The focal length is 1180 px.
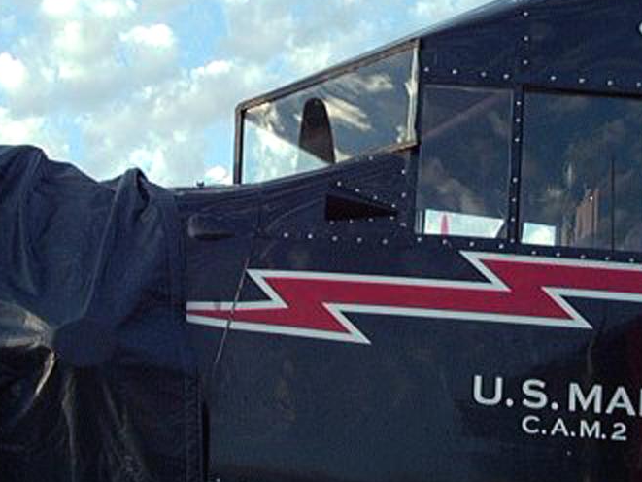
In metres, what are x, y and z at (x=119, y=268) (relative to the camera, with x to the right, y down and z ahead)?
(-0.71, 0.10, 4.14)

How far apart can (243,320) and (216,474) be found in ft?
1.82

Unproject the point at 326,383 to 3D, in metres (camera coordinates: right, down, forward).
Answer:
(0.02, 0.50, 4.14)

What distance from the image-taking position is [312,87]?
5.08 metres

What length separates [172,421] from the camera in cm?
401

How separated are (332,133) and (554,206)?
994mm

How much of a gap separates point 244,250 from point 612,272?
4.36 feet

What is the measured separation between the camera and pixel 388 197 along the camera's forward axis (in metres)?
4.38

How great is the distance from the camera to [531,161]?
4.44 metres

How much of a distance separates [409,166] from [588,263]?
0.74m

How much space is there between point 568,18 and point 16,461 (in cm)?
260

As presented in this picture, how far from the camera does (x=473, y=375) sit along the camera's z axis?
13.7 feet

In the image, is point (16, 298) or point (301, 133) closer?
point (16, 298)

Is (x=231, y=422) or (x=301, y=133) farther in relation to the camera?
(x=301, y=133)

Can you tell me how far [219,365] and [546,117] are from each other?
154 centimetres

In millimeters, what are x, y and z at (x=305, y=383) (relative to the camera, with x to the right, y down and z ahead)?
(-55, 502, 4131)

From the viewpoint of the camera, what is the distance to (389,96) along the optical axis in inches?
182

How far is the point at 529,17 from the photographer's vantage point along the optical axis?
453 centimetres

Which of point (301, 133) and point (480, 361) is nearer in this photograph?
point (480, 361)

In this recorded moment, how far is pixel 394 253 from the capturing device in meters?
4.28

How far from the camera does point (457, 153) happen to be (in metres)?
4.43
